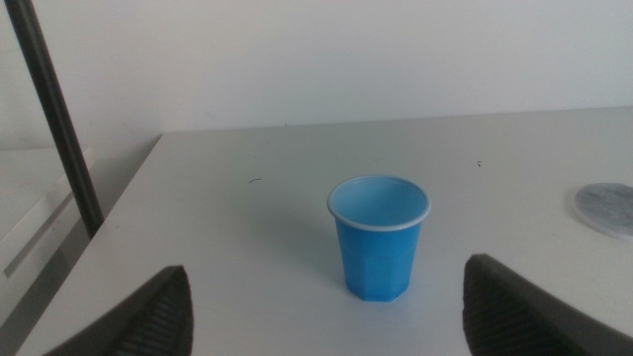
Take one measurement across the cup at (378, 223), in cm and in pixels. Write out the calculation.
Physical size ≈ 9.7 cm
Opposite edges: (378, 175), (378, 301)
Size in pixels = 301 - 175 = 126 px
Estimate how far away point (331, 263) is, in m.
0.39
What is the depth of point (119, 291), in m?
0.37
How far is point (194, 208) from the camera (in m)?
0.47
